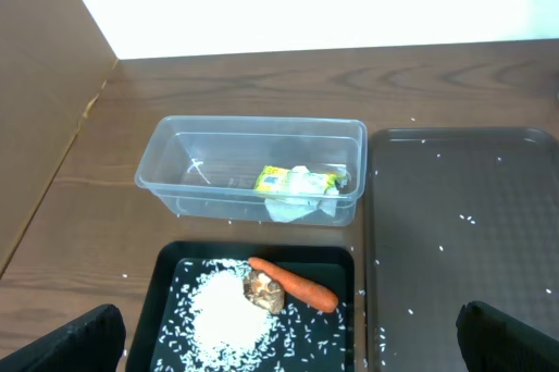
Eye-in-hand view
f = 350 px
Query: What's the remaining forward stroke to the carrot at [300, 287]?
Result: Roughly 288 millimetres ahead of the tips.
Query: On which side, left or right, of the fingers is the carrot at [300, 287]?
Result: I'm going with right.
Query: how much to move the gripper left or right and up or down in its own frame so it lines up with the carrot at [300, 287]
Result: It's 11 millimetres to the right and 235 millimetres down.
